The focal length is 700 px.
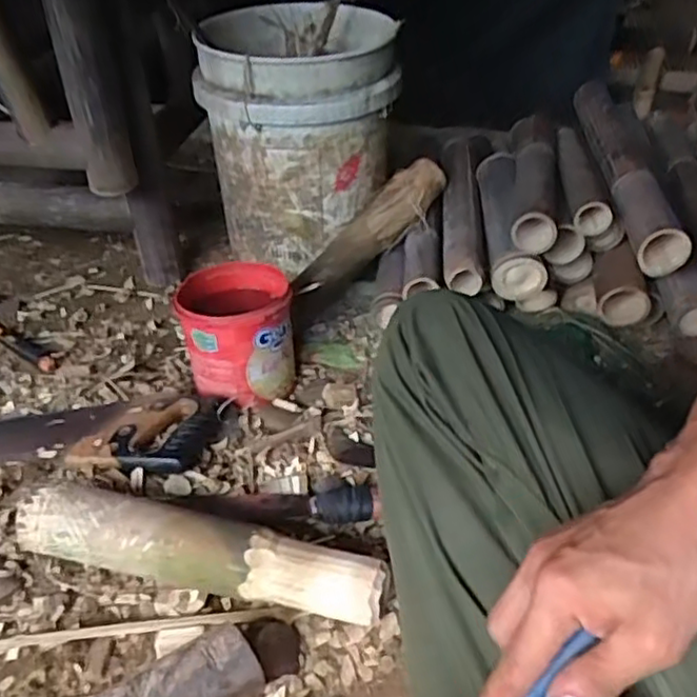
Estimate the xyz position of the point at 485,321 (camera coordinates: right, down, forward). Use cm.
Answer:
(10.3, -2.0, 52.6)

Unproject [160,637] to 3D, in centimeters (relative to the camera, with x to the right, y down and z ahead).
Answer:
(-17.5, 27.0, 65.1)

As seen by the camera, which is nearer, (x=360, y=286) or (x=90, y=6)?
(x=90, y=6)

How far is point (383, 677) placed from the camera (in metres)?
0.622

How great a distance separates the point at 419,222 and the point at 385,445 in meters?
0.617

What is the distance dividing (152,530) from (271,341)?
0.276 m

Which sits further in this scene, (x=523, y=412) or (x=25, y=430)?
(x=25, y=430)

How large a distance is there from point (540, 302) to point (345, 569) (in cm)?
58.5

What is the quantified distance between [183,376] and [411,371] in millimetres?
521

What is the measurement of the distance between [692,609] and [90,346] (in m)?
0.886

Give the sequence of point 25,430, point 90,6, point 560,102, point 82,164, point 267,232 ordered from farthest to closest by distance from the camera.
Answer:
point 560,102 → point 267,232 → point 82,164 → point 25,430 → point 90,6

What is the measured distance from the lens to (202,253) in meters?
1.231

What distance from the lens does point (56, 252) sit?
49.03 inches

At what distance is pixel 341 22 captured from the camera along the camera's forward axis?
108.6cm

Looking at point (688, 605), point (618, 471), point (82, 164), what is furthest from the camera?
point (82, 164)

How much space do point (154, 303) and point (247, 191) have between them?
0.767 feet

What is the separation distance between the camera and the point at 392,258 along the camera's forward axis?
108.3cm

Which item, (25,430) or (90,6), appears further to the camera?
(25,430)

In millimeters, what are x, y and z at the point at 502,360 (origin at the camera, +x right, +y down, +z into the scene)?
(111, 9, 506)

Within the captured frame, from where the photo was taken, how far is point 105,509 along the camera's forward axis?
0.671m

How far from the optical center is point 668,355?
98.5 centimetres

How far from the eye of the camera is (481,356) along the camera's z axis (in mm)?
507

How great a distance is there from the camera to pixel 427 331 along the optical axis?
51.5 centimetres
